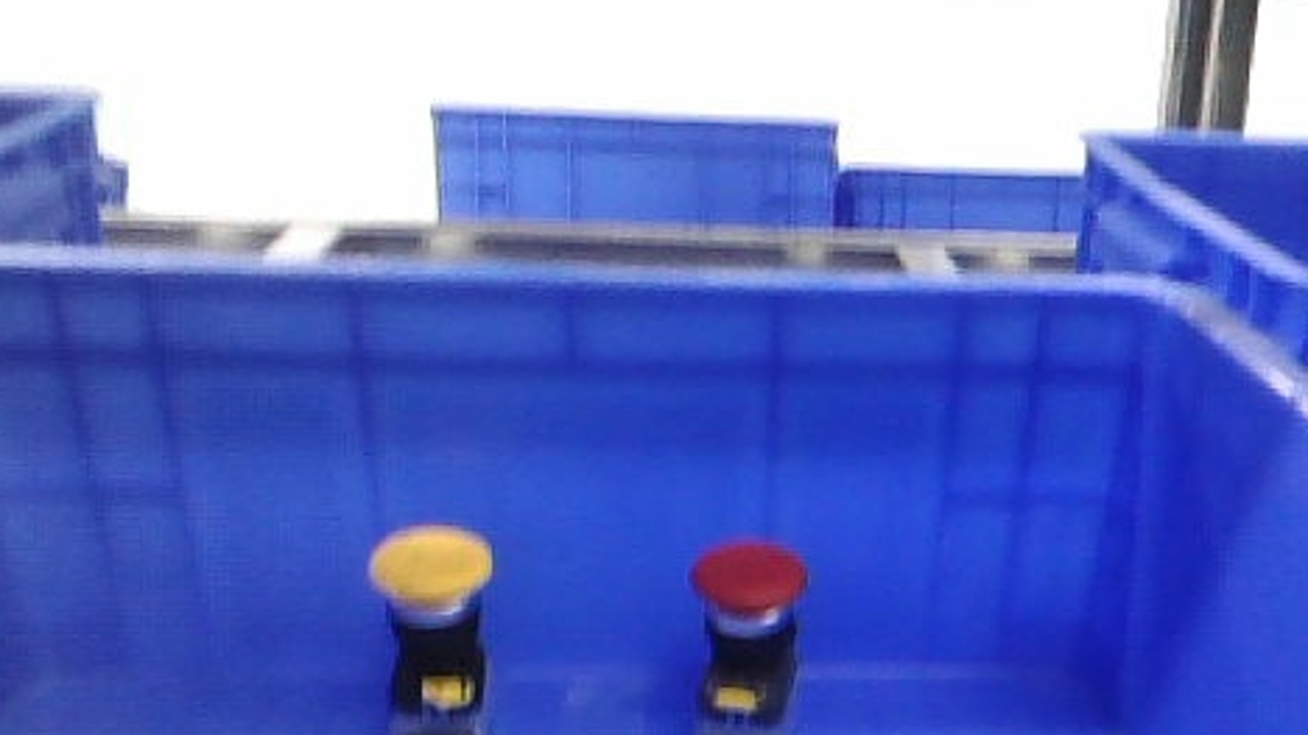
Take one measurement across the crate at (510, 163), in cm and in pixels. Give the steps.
Real size: about 41.0 cm
Opposite edges: (439, 164), (833, 172)
Apparent size = sqrt((833 - 439)^2 + (172 - 164)^2) = 394 px
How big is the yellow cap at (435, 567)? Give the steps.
Real size: about 3.7 cm
Opposite edges: (370, 567), (490, 567)
Apparent size = 490 - 370 = 120 px
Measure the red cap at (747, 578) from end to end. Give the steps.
Real size: about 3.7 cm
Opposite edges: (691, 578), (806, 578)
Apparent size = 806 - 691 = 115 px
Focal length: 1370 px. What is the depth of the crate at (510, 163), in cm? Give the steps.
Depth = focal length * real size / apparent size = 1370 * 41.0 / 394 = 142.6 cm
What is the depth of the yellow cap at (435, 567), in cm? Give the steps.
Depth = focal length * real size / apparent size = 1370 * 3.7 / 120 = 42.2 cm
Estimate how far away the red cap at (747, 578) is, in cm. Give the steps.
Depth = focal length * real size / apparent size = 1370 * 3.7 / 115 = 44.1 cm
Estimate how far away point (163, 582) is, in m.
0.489
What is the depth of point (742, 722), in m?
0.463
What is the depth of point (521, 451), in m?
0.478
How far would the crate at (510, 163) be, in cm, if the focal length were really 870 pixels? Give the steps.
Depth = focal length * real size / apparent size = 870 * 41.0 / 394 = 90.5 cm
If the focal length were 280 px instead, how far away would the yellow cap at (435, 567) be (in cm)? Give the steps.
Depth = focal length * real size / apparent size = 280 * 3.7 / 120 = 8.6 cm
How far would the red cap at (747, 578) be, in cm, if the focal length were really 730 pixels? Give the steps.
Depth = focal length * real size / apparent size = 730 * 3.7 / 115 = 23.5 cm
